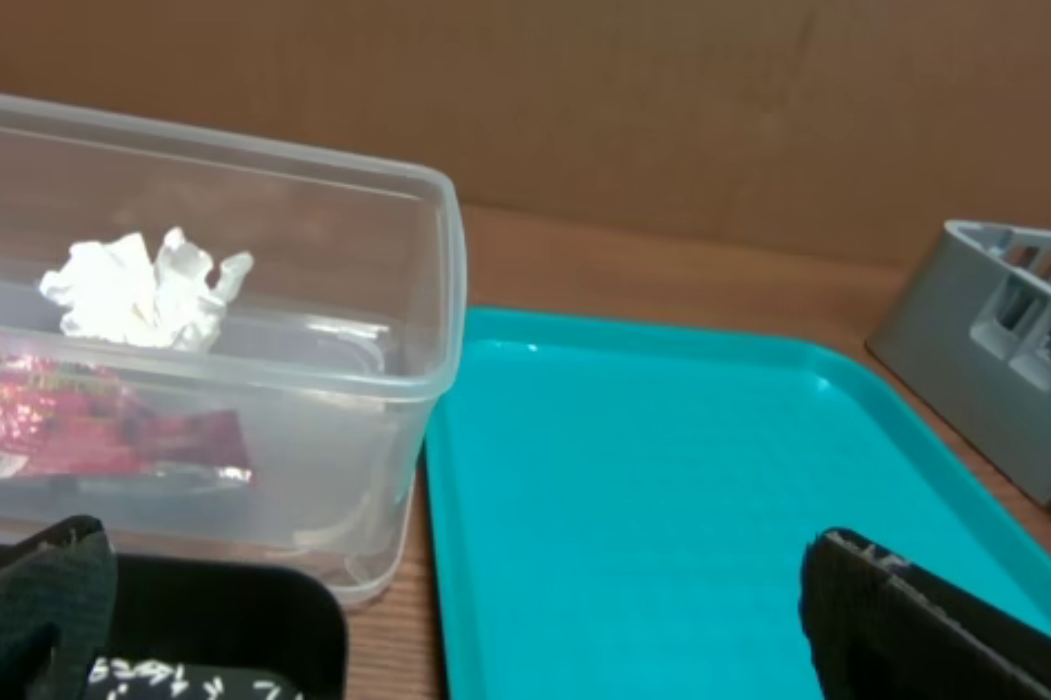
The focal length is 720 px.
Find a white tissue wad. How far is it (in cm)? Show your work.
Location: (141, 303)
Opposite edges: (46, 271), (234, 297)
Apparent size = sqrt((234 - 46)**2 + (297 - 271)**2) = 190 px
Physical size ~ 9.2 cm
Depth = focal length * physical size / apparent size = 720 * 9.2 / 190 = 34.9 cm
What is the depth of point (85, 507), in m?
0.266
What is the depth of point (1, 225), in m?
0.381
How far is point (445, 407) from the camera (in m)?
0.376
